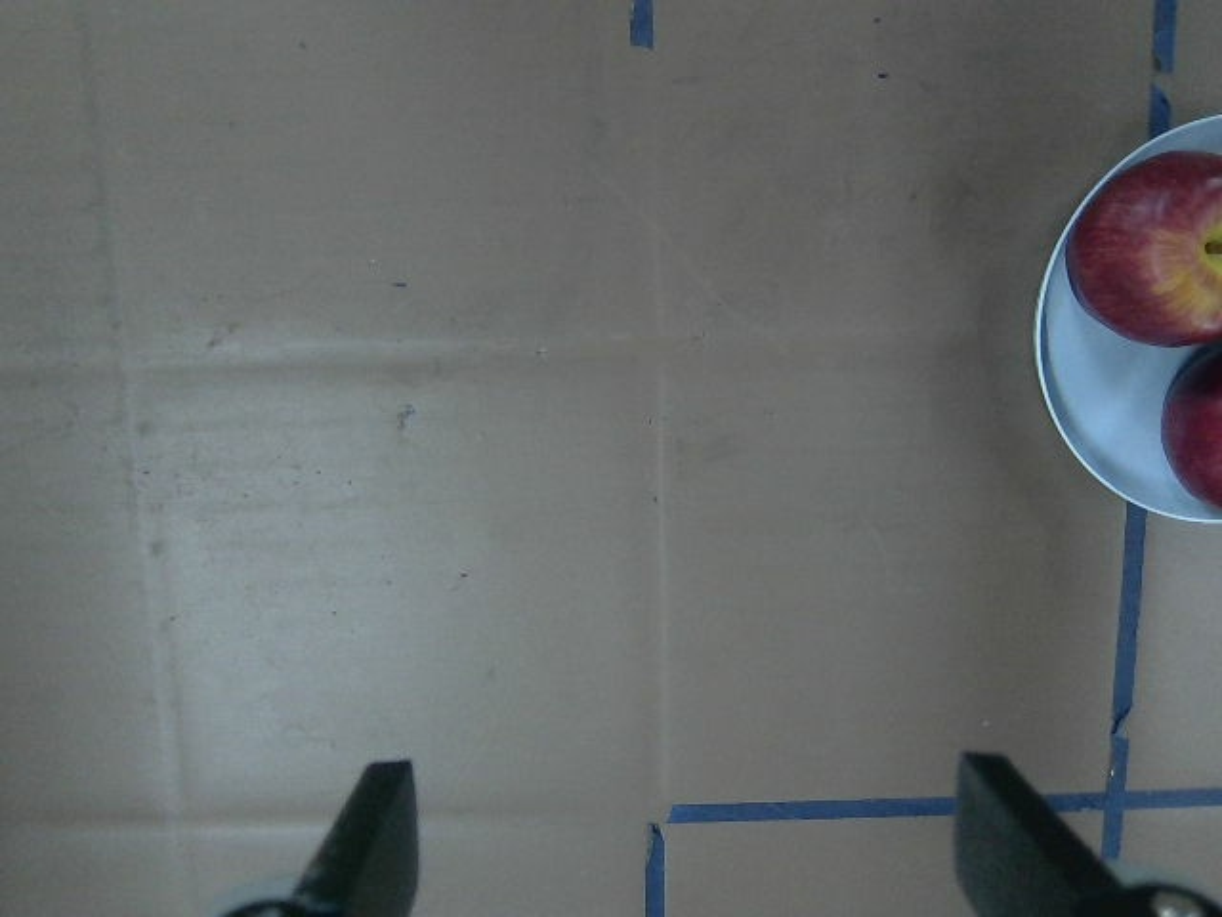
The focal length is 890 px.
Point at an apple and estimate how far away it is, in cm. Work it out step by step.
Position in the image: (1142, 256)
Edges: (1144, 161), (1144, 342)
Size in pixels = 342 - 161 = 181 px
Real size: about 7.2 cm
Depth = focal length * real size / size in pixels = 890 * 7.2 / 181 = 35.4 cm
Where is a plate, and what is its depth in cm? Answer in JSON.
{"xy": [1104, 381], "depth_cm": 41.1}
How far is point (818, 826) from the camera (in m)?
0.45
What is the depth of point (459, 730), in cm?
44.3
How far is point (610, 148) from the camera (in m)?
0.40
